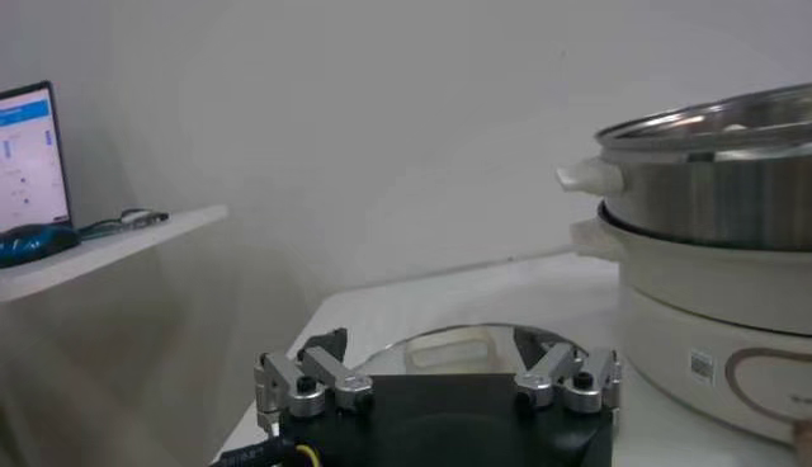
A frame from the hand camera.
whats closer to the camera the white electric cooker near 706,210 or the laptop the white electric cooker
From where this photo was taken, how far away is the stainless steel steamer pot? approx. 0.243 m
